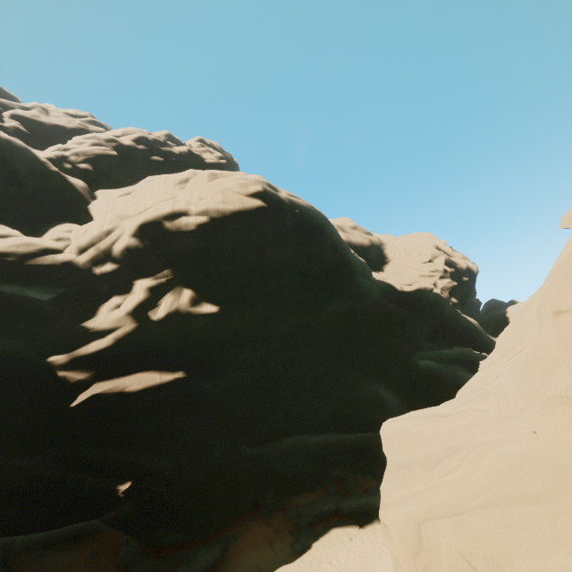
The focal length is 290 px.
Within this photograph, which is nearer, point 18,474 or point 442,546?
point 442,546

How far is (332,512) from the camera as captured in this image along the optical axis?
23.2m

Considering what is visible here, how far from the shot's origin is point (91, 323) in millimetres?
23844

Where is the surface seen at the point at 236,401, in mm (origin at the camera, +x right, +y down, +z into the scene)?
(-4390, 10244, 25312)

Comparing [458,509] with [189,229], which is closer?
[458,509]

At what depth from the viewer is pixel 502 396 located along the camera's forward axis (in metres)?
8.20

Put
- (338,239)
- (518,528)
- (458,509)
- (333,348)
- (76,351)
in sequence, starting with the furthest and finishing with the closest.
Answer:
1. (338,239)
2. (333,348)
3. (76,351)
4. (458,509)
5. (518,528)

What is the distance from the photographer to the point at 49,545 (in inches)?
909

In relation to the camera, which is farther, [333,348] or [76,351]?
[333,348]

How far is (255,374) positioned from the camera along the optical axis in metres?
27.2

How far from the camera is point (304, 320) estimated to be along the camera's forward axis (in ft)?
112

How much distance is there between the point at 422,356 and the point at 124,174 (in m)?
52.0

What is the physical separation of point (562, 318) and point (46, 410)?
2626 cm

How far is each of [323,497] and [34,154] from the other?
51957mm

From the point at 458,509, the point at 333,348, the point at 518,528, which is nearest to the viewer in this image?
the point at 518,528

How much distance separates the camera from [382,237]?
260 ft

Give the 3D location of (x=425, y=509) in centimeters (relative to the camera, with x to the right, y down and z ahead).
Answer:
(314, 502, 641)

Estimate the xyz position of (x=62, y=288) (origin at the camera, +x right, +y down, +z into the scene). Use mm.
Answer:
(-20549, 205, 26250)

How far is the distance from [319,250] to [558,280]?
3269cm

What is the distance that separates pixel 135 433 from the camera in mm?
22062

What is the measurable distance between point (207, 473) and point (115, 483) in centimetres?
633

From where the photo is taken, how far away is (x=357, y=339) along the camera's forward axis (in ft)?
121

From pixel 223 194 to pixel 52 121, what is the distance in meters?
50.0
